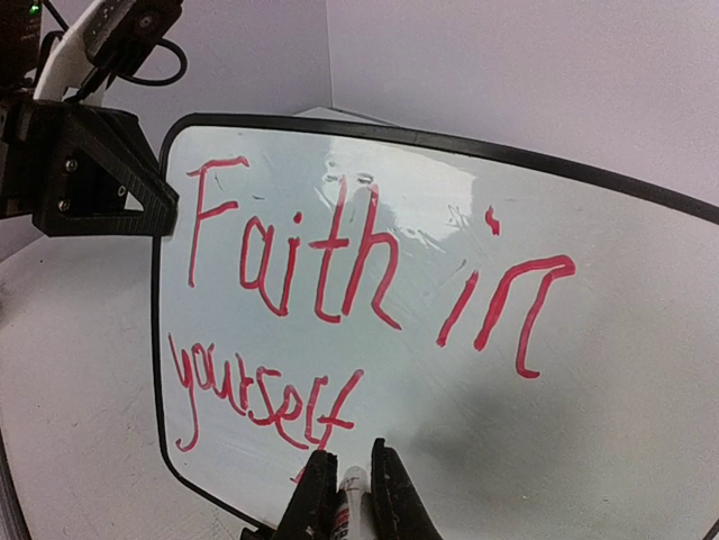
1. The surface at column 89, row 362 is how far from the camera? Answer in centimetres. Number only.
29.7
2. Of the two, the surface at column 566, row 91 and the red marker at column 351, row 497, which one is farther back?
surface at column 566, row 91
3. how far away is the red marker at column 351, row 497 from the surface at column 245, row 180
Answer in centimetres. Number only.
11.4
